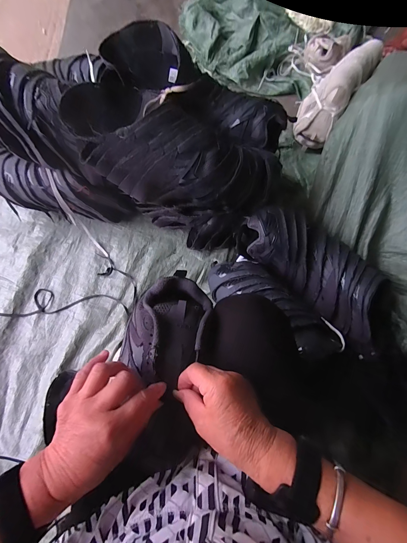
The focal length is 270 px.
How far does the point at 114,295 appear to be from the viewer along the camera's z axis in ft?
2.586

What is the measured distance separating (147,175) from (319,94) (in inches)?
28.00

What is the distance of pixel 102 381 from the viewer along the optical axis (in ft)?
0.900

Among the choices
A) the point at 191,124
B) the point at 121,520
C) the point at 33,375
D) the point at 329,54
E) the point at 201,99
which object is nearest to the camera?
the point at 121,520

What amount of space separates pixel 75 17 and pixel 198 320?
1.748 m

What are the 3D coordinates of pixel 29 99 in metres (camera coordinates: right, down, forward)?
(-0.372, -0.366, 0.567)

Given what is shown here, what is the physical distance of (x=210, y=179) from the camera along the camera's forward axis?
0.551 m

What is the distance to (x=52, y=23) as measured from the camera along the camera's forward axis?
130.7 centimetres

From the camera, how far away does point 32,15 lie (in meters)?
1.314

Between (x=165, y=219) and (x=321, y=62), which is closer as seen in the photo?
(x=165, y=219)

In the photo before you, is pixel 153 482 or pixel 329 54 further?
pixel 329 54

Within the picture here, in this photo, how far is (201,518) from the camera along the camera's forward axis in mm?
237

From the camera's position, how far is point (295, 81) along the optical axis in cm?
106.7

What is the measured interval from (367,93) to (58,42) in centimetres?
142.8

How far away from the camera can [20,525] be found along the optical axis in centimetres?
23.8

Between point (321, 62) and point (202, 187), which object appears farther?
point (321, 62)

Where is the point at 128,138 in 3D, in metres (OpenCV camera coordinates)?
(-0.149, -0.264, 0.527)

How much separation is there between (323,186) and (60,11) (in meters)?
1.591

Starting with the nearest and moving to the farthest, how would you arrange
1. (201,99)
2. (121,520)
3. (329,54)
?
1. (121,520)
2. (201,99)
3. (329,54)

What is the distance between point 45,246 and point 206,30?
44.84 inches

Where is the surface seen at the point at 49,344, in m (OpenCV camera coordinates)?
(-0.429, 0.203, 0.737)

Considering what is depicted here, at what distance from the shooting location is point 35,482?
0.245 m

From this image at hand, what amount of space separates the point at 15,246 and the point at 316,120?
105.7 centimetres
